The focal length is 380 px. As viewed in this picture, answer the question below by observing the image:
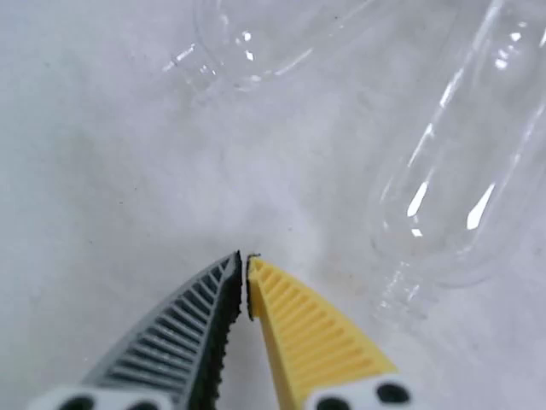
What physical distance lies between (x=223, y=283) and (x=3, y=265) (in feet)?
0.399

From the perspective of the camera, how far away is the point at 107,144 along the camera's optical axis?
0.164 m

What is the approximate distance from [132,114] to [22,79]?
65mm

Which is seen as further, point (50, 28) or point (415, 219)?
point (50, 28)

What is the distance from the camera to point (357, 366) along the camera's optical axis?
3.33 inches

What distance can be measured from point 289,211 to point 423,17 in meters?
0.083

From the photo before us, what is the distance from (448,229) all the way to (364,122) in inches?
1.81

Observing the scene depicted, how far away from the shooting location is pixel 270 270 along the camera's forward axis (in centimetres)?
12.0

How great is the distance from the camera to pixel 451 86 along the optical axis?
0.435 feet

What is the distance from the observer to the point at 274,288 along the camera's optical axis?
0.369 feet

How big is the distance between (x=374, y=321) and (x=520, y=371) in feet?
0.145

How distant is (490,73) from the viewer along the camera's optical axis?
12.9 cm

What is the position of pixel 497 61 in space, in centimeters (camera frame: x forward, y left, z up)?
(12.9, -7.5, 4.8)

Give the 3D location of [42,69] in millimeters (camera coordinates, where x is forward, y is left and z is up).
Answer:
(179, 107, 64)

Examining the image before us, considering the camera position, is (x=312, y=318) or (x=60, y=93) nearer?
(x=312, y=318)

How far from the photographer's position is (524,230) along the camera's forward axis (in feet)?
0.395

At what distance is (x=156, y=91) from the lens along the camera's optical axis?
0.527 feet

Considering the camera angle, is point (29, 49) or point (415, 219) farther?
point (29, 49)

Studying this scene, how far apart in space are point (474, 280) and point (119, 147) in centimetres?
14.3

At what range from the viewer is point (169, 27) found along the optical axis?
163mm

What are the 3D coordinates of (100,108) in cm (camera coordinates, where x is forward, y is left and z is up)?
(16.7, 7.5, 4.3)
